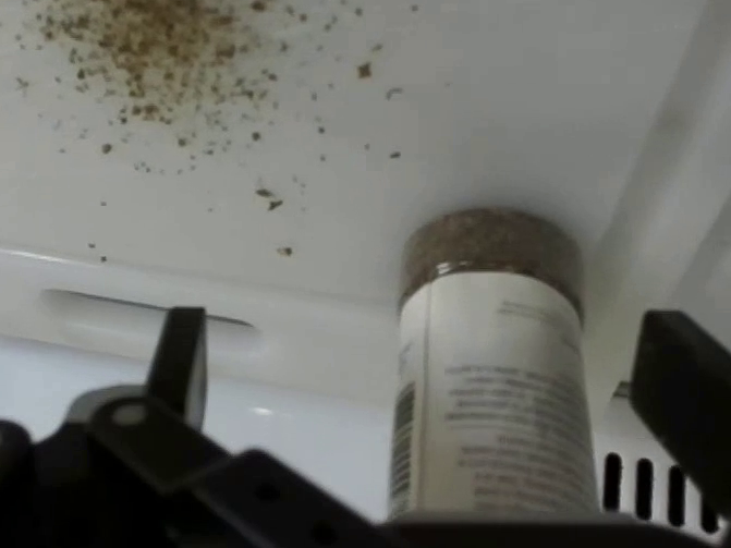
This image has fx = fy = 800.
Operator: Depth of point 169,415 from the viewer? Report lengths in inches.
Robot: 4.5 in
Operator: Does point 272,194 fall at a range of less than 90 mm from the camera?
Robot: nope
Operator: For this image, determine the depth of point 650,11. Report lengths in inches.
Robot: 6.0 in
